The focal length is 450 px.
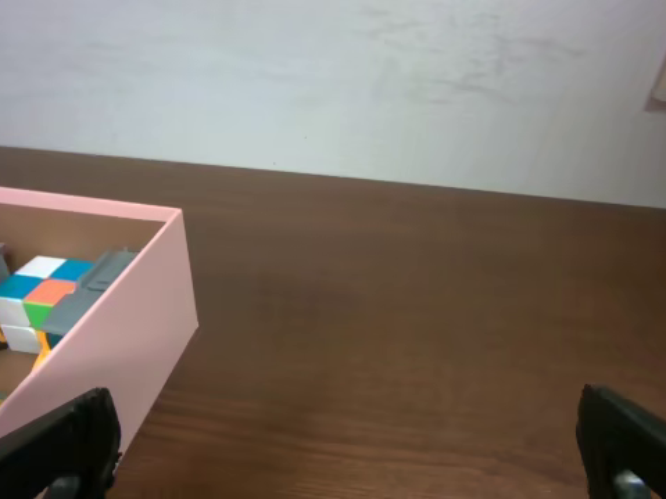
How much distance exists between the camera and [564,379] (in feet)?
1.08

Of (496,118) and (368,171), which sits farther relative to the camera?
(368,171)

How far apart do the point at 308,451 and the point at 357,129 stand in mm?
424

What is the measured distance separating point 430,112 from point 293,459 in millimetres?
449

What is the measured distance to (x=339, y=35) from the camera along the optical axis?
20.92 inches

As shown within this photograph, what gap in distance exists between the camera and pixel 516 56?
1.726ft

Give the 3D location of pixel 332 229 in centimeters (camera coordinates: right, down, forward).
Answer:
(-0.1, -2.2, 49.5)

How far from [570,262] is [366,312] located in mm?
242

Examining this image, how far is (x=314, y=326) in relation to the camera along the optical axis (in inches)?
14.24

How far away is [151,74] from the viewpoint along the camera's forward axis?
0.57 meters

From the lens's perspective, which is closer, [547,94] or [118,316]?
[118,316]

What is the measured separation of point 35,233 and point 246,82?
333 mm

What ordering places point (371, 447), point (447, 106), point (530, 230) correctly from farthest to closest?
1. point (447, 106)
2. point (530, 230)
3. point (371, 447)

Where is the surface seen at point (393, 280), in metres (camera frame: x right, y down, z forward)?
(0.056, 0.029, 0.421)

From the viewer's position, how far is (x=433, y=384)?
318 mm

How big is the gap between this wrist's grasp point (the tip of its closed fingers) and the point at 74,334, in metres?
0.15

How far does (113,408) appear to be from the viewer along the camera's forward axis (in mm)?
96

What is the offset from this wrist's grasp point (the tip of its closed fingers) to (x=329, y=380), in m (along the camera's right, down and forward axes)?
(-0.003, 0.057, 0.220)

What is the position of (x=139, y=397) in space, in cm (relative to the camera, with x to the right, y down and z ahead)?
(-11.7, 8.9, 27.1)

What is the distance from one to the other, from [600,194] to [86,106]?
2.300ft

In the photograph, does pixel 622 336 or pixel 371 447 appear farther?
pixel 622 336

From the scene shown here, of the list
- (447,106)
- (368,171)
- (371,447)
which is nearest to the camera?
(371,447)

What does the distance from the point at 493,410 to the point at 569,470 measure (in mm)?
54

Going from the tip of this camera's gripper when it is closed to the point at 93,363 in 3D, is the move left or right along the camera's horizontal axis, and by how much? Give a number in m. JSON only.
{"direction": "left", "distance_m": 0.116}

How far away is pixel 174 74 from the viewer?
1.868 feet

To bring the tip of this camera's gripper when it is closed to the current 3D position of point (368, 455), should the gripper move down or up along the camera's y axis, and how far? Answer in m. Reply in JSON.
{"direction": "down", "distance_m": 0.089}

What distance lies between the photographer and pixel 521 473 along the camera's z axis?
26.5 centimetres
